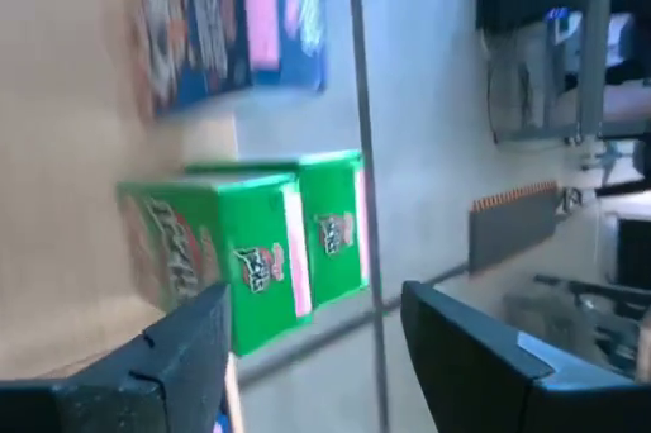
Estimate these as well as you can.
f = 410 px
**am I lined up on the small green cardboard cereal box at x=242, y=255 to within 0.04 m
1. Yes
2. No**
1.

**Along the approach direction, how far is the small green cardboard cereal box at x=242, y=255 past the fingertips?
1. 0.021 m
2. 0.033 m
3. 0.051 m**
3.

